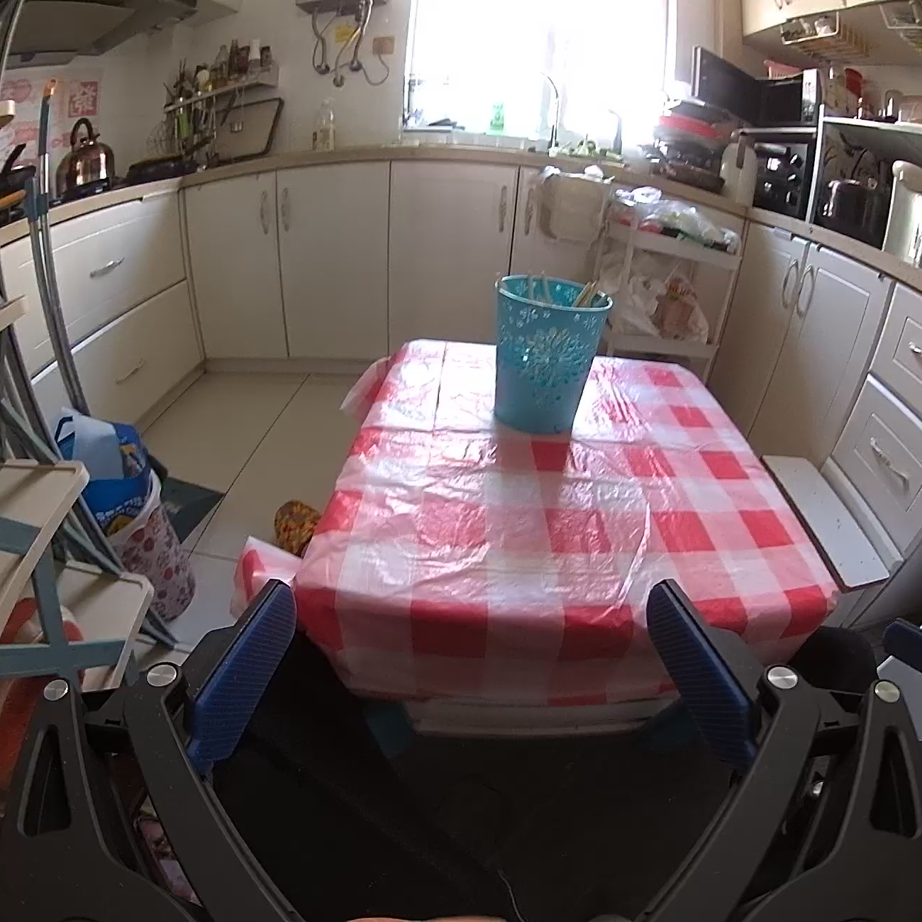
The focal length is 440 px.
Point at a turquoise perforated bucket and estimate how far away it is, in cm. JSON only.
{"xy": [546, 354], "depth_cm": 45.9}
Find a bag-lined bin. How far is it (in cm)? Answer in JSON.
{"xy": [137, 524], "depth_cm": 58.0}
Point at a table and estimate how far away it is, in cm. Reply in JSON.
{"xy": [542, 524], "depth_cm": 40.0}
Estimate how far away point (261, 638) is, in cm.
8.7
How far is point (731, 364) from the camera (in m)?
1.24
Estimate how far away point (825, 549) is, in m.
0.61
